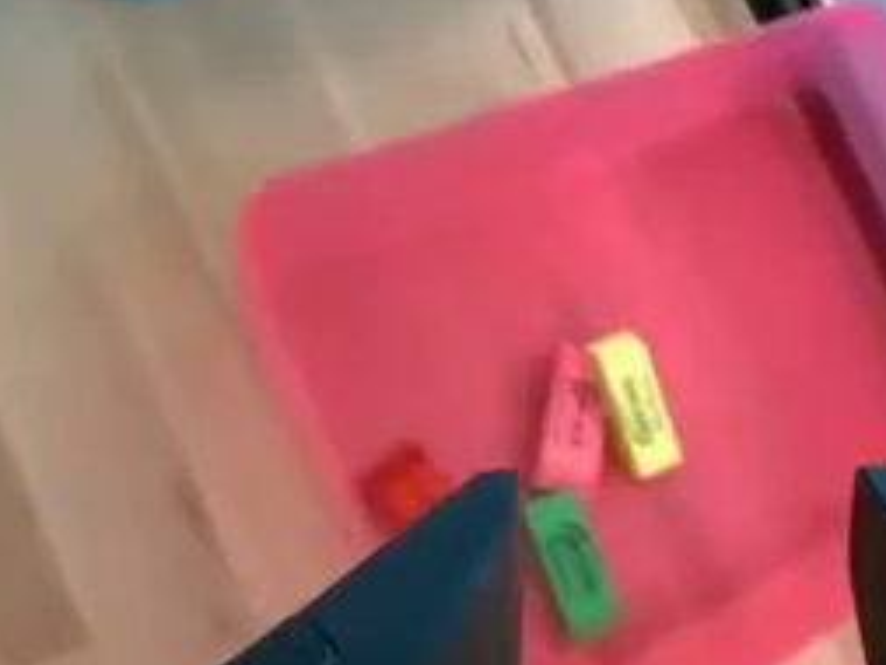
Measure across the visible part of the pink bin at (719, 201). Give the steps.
True size ≈ 21.1 cm
Opposite edges: (533, 100), (810, 638)
Apparent size = √((810 − 533)² + (638 − 100)²) = 605 px
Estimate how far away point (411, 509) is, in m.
0.366
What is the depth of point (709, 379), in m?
0.423
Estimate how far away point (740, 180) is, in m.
0.450
